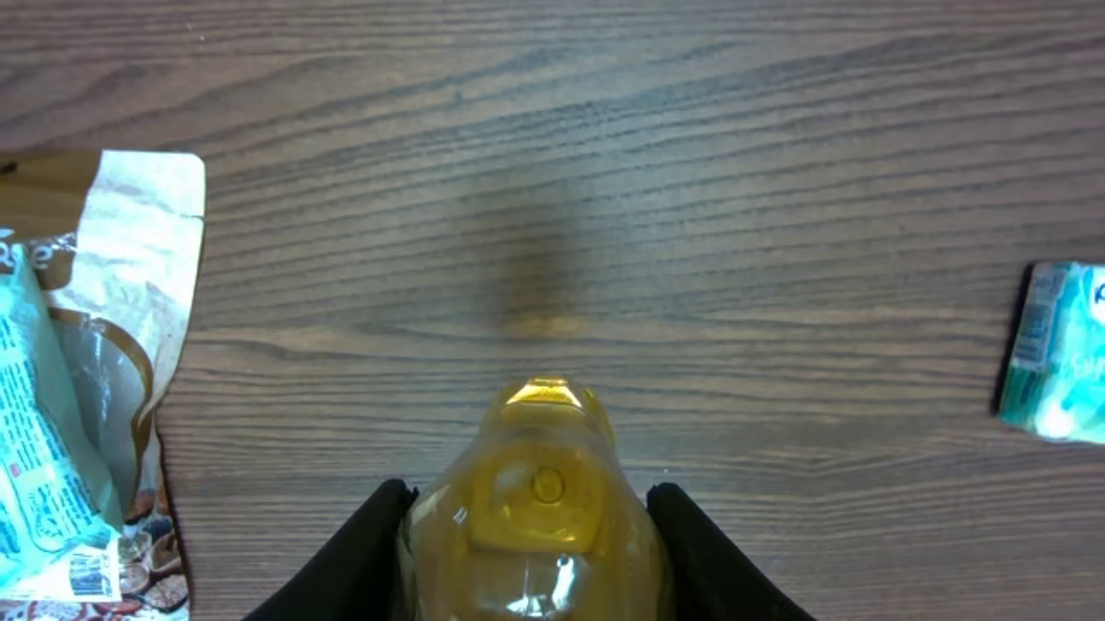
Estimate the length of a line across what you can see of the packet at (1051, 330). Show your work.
Real size ≈ 7.8 cm
Opposite edges: (1051, 263), (1051, 439)
Apparent size = 439 - 263 = 176 px
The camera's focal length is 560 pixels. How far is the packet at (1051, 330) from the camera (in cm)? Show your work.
Distance from the camera = focal length × real size / apparent size = 560 × 7.8 / 176 = 24.8 cm
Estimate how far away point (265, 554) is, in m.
0.272
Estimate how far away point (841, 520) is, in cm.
27.0
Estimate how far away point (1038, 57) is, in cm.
24.3
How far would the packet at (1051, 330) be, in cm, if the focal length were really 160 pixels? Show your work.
Distance from the camera = focal length × real size / apparent size = 160 × 7.8 / 176 = 7.1 cm
